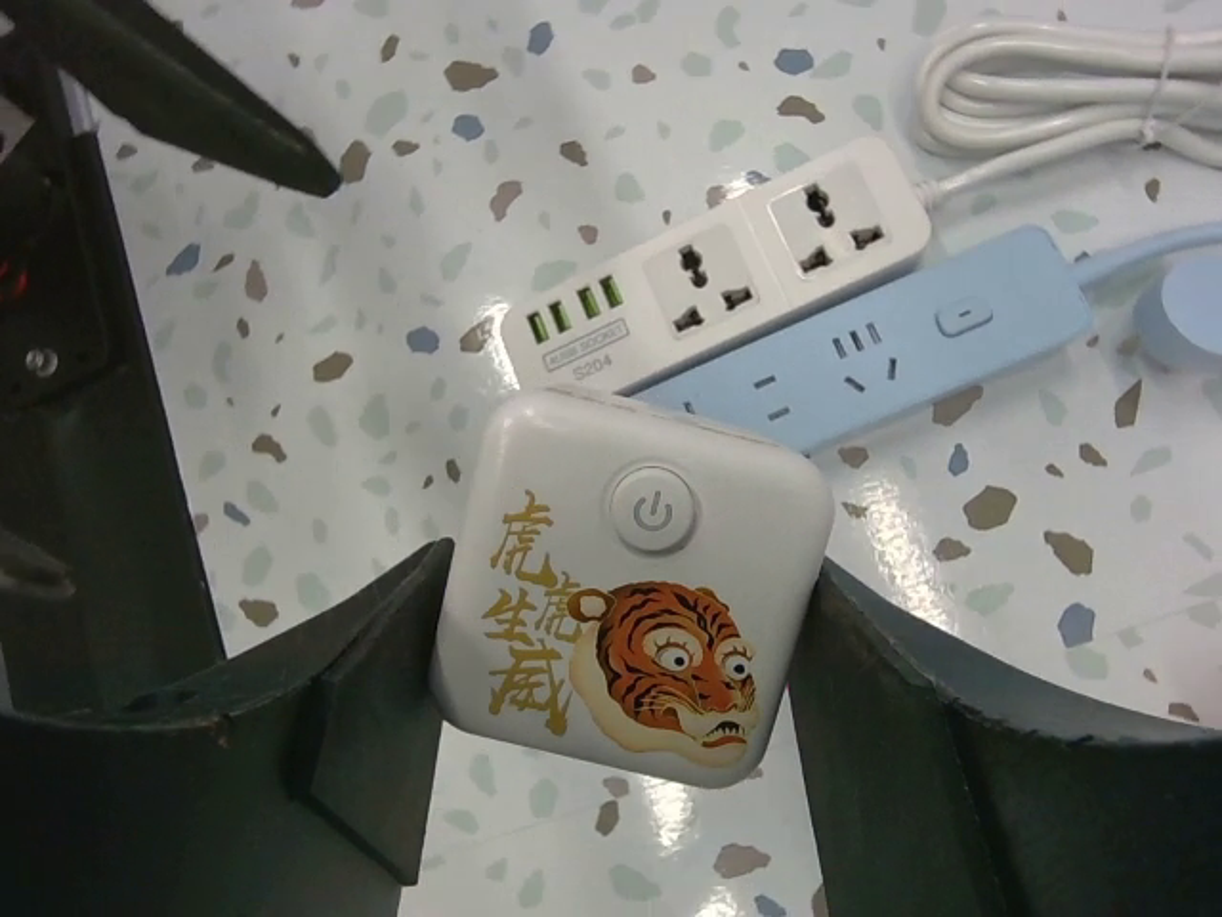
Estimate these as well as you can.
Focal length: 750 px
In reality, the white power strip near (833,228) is 5 centimeters wide.
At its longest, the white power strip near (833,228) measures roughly 16 centimeters.
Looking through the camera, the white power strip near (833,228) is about 27 centimeters away.
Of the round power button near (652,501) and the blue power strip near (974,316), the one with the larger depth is the blue power strip.
